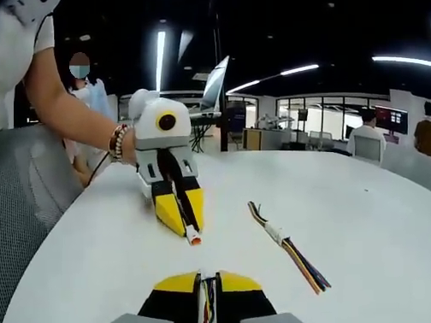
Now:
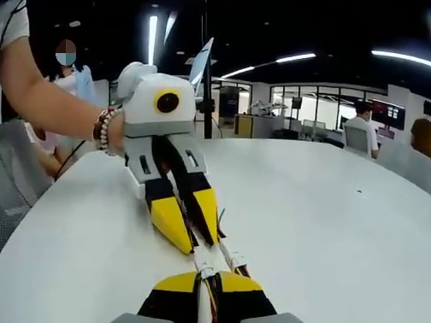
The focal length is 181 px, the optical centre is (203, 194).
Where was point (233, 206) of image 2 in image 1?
[266, 202]
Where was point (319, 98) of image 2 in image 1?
[324, 109]
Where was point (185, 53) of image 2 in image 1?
[193, 68]
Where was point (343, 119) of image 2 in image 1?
[348, 128]
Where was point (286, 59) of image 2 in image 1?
[291, 71]
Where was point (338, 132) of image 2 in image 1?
[344, 142]
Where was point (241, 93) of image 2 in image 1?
[248, 107]
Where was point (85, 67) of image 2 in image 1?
[98, 80]
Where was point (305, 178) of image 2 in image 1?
[319, 181]
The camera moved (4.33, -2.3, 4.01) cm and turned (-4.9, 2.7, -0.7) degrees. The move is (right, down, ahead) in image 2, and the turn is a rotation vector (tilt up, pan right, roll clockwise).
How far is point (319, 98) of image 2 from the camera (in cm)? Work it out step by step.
In image 1: (324, 109)
Lens distortion: too large to triangulate
Depth by eye ≈ 440.9 cm
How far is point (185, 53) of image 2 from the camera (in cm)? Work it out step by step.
In image 1: (193, 68)
Lens distortion: too large to triangulate
Depth by eye ≈ 384.8 cm
